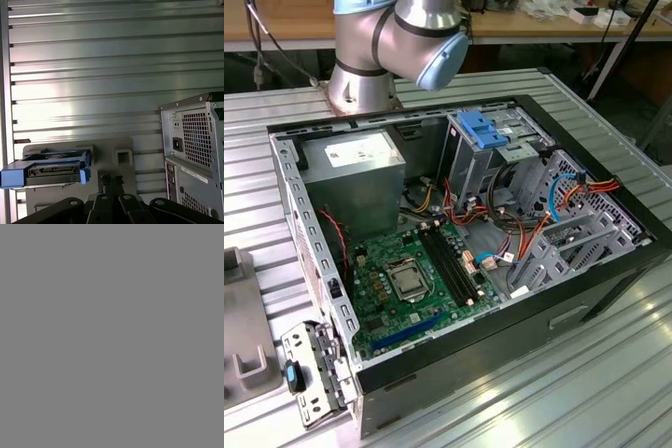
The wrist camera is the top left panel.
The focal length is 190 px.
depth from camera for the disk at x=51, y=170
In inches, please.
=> about 8.4 inches
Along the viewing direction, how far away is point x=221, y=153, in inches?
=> about 8.3 inches
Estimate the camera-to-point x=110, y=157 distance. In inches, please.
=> about 14.4 inches
